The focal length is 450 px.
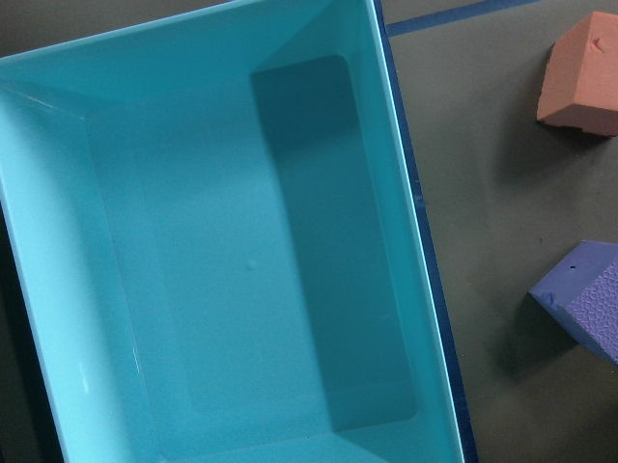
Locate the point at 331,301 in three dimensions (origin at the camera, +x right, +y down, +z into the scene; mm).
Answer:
(18, 55, 366)

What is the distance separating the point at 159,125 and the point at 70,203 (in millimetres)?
91

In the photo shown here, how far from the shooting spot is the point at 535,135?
35.1cm

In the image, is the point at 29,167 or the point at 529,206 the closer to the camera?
the point at 29,167

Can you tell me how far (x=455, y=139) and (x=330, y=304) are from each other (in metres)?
0.165

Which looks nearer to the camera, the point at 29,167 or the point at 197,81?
the point at 29,167

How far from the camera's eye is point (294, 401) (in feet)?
1.223

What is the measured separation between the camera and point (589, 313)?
11.97 inches

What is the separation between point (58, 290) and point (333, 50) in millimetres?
265

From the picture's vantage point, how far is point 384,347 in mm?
367

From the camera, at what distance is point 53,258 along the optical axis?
11.98 inches

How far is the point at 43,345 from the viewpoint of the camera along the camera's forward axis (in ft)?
0.921

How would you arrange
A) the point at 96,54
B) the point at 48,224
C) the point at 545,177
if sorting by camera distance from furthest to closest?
the point at 545,177 → the point at 48,224 → the point at 96,54

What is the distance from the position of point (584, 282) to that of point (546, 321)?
6.1 centimetres

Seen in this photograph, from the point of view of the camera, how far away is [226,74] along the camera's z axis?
0.351 metres

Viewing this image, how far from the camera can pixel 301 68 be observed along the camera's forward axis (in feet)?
1.169

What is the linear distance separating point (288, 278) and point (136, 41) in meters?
0.200

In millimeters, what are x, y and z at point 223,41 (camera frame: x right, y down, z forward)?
(-57, -129, 300)

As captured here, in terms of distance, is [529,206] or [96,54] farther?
[529,206]

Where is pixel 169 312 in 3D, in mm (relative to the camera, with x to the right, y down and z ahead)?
(-116, 65, 373)

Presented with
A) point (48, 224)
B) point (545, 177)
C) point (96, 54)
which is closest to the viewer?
point (96, 54)

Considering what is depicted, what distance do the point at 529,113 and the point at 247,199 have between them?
232 mm

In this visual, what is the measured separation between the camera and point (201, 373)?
14.77 inches
